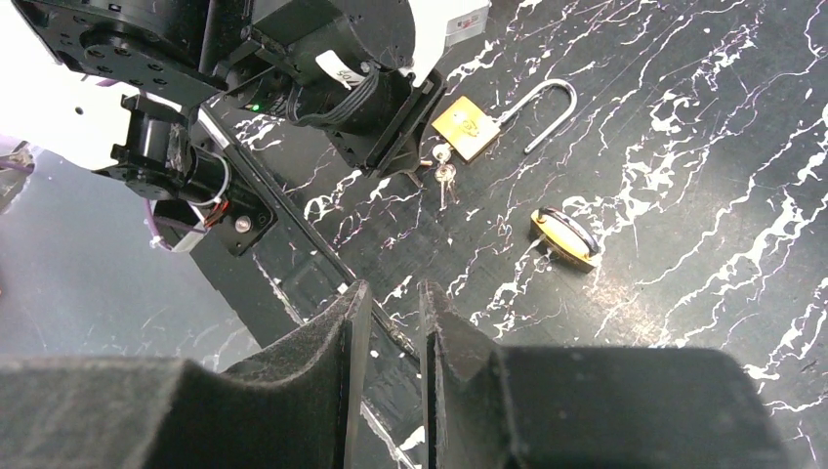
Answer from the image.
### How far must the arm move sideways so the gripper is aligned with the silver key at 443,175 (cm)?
4.1 cm to the right

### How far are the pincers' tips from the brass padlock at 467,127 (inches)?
12.5 in

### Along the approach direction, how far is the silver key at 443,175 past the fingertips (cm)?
25.0 cm

